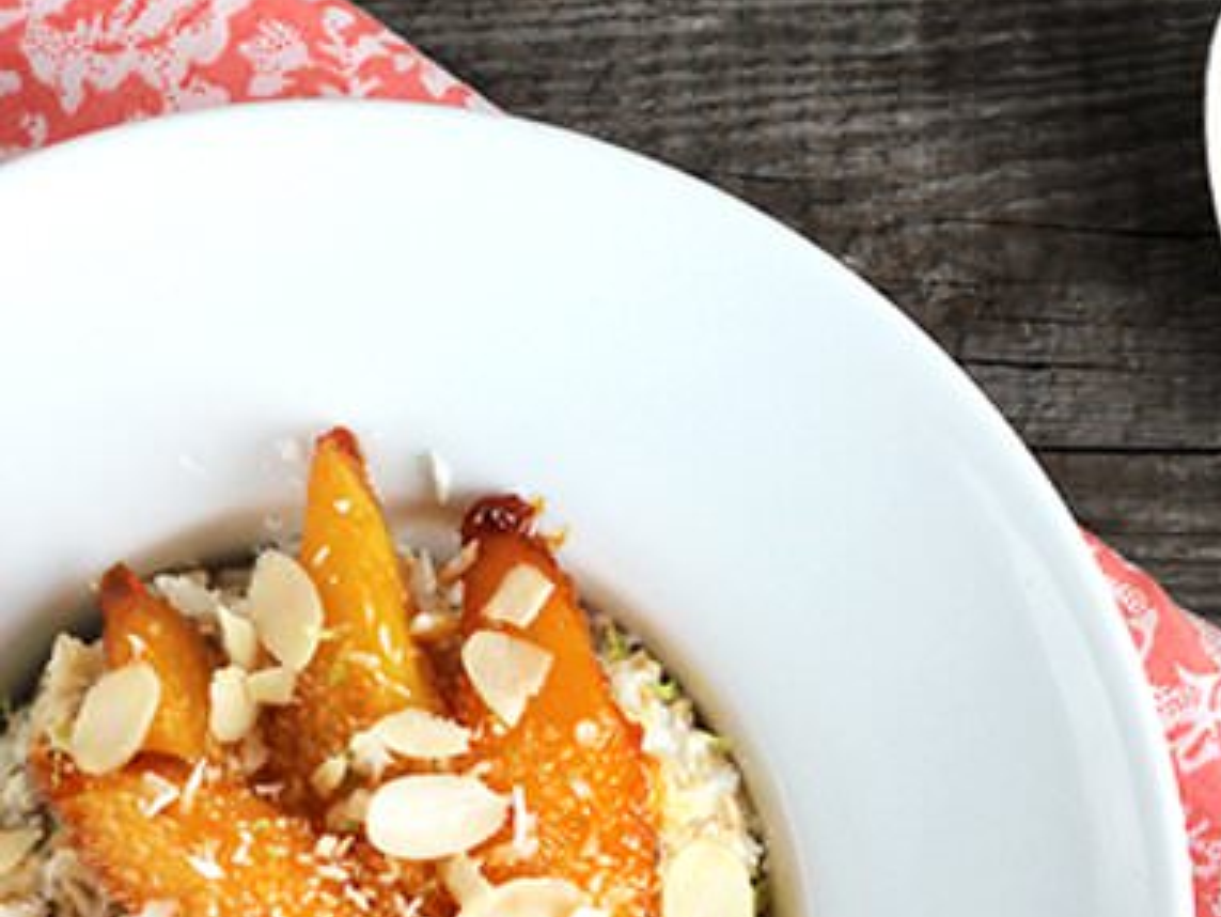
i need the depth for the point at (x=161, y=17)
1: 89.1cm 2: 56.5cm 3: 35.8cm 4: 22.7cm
2
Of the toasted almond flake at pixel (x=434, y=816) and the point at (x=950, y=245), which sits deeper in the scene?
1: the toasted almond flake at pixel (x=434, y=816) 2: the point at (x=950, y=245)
2
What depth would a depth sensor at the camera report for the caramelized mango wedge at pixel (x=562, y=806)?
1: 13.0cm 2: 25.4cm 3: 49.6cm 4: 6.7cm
3
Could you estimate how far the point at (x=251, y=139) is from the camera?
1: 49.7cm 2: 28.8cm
1
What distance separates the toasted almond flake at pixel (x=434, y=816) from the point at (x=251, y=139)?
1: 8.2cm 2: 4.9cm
1
